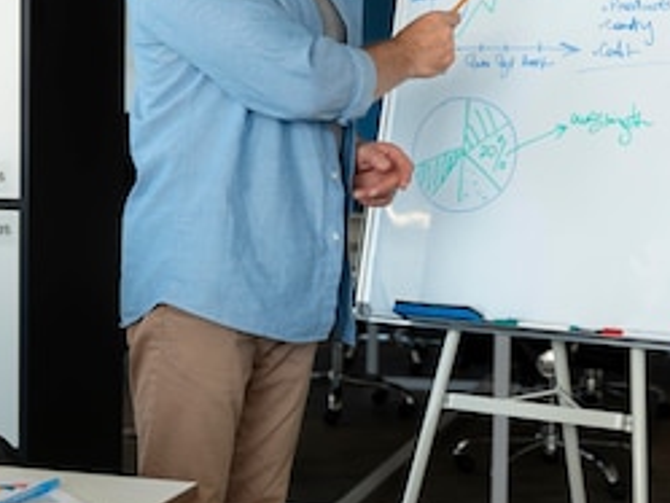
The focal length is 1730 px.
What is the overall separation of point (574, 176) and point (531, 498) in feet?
8.75

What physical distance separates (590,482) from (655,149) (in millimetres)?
3003

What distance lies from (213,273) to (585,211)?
0.64 meters

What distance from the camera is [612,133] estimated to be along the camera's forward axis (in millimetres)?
2947

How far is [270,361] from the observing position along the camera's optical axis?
9.70 ft

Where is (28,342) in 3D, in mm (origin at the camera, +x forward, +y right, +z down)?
(3810, -682, 204)

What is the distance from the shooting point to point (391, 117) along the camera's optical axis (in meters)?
3.17

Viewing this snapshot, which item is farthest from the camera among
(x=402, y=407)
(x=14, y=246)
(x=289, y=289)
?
(x=402, y=407)

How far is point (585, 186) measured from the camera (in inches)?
117

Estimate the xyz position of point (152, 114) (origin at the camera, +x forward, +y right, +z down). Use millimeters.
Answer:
(2881, -307, -230)

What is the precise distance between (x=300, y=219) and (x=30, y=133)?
1.13 meters

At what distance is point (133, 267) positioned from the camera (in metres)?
2.90

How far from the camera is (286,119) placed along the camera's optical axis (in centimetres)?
286

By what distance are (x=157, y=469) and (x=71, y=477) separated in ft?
2.29

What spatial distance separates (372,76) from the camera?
2.79 meters

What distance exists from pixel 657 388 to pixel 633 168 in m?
3.95

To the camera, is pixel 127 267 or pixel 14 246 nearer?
pixel 127 267

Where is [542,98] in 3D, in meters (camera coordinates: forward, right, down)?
(3.02, 0.36, -0.27)

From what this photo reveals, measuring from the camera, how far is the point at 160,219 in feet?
9.38

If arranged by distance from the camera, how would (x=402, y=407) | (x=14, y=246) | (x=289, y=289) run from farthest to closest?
1. (x=402, y=407)
2. (x=14, y=246)
3. (x=289, y=289)

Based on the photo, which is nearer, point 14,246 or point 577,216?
point 577,216

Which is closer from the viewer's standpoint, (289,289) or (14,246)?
(289,289)

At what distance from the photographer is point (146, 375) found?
2867mm
